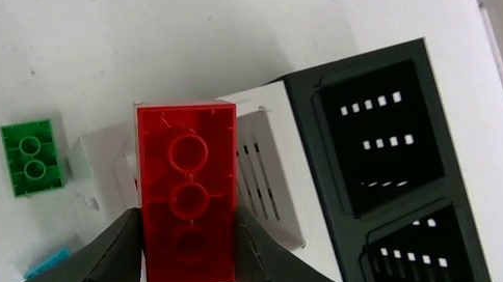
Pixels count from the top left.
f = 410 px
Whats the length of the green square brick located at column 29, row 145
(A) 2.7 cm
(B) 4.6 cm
B
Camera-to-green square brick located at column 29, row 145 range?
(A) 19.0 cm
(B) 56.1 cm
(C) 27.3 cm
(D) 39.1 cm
C
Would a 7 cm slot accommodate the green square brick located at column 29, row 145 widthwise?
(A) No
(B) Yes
B
